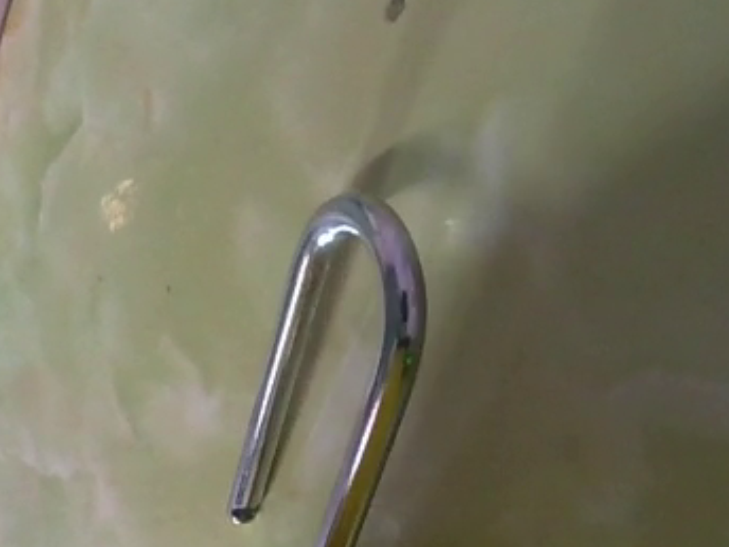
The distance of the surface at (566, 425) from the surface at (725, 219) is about 0.9 in.
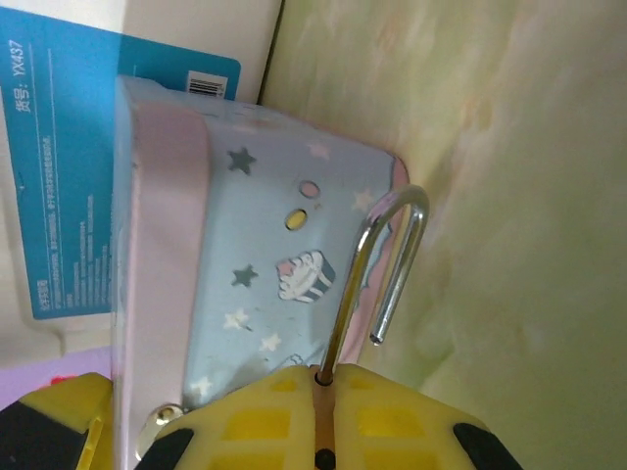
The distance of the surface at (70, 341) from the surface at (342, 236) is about 9.8 in.
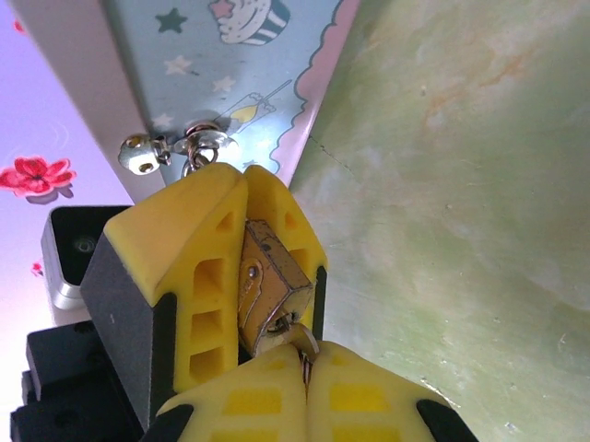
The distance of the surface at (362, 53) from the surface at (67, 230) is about 5.6 in.
